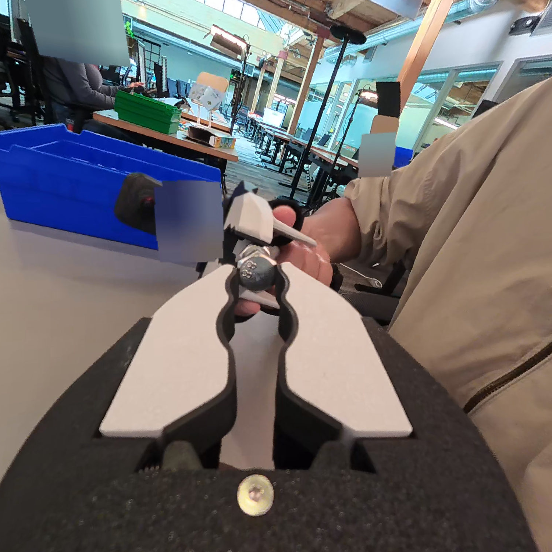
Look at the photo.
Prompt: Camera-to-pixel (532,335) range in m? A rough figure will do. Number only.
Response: 0.28

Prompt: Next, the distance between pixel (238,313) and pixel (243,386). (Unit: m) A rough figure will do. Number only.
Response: 0.08

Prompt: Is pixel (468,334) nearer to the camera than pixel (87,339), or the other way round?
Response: pixel (87,339)

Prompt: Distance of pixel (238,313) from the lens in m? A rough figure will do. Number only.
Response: 0.25

